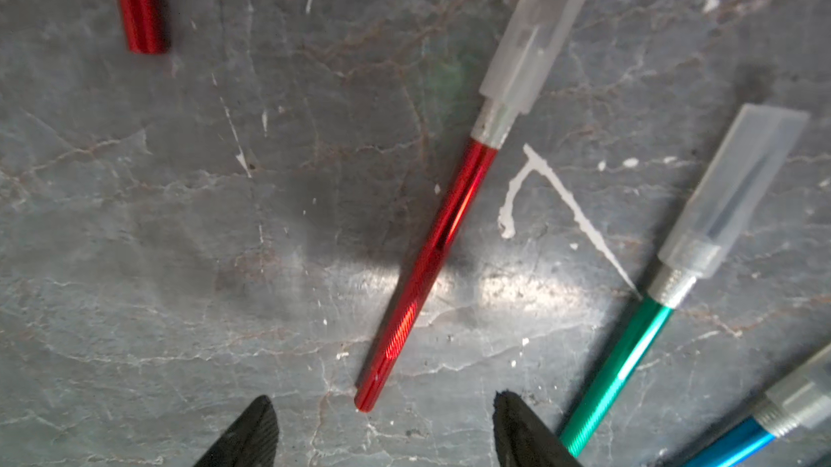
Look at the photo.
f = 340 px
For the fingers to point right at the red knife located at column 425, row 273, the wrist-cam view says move up.
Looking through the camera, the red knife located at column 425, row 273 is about 9.5 cm away.
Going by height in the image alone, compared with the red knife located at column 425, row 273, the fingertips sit lower.
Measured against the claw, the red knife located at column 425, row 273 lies right.
